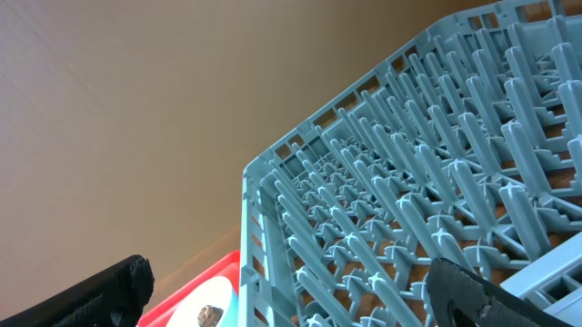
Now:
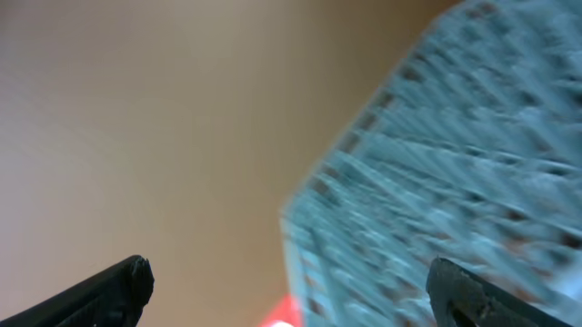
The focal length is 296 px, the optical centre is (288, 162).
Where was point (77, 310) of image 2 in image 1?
on the gripper
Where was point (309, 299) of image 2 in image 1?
[254, 257]
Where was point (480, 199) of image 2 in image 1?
[439, 198]
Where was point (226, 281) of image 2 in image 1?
[170, 227]
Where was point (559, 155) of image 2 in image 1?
[520, 174]
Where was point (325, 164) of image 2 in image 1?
[298, 134]
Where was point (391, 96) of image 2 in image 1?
[377, 83]
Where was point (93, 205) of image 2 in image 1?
[36, 116]
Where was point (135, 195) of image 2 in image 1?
[89, 117]
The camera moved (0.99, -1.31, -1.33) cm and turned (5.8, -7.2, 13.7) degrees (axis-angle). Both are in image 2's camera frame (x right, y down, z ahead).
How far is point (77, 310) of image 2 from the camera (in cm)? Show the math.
In image 1: it moves with the camera, so can't triangulate
Depth: about 6.3 cm
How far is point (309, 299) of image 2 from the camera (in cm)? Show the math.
In image 1: (254, 257)
Lens distortion: small
Corrected for the turn = (254, 257) rotated by (-5.8, 7.2, -13.7) degrees = (318, 292)
Disparity in x = 318 - 309 = 9 px, too small to triangulate
Depth: about 32.6 cm
